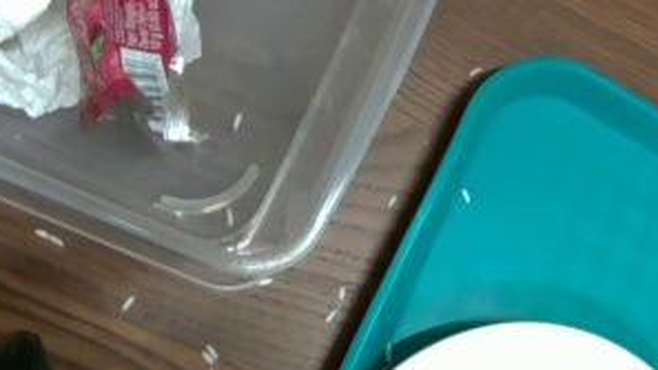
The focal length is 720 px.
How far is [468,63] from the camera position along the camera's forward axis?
1.060ft

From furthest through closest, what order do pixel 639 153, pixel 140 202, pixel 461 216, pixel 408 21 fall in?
pixel 639 153, pixel 461 216, pixel 140 202, pixel 408 21

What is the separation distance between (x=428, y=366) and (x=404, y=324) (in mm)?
25

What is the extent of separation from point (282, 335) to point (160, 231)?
0.062m

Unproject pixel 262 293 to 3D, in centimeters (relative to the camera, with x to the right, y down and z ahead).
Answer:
(-2.5, 4.2, 29.1)

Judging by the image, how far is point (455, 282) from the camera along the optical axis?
30.4 centimetres

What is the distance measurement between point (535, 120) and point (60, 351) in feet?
0.704

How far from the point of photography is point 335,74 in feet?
1.007

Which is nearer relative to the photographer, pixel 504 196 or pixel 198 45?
pixel 198 45

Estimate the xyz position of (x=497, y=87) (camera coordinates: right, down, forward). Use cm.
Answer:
(7.4, -4.3, 30.9)

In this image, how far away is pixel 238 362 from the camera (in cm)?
28.6

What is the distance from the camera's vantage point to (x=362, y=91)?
0.994ft

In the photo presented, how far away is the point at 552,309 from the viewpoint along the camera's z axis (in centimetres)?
31.1

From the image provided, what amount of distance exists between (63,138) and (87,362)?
0.272 ft

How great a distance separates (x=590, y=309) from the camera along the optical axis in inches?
12.37

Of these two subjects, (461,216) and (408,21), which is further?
(461,216)

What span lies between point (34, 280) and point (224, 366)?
0.076 meters

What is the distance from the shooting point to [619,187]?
0.325 metres

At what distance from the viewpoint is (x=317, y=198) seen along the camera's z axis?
293 mm

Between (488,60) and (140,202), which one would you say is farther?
(488,60)

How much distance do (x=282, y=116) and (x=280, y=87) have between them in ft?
0.040

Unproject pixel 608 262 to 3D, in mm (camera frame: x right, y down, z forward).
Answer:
(126, 35, 319)

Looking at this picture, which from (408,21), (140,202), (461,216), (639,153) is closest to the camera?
(408,21)
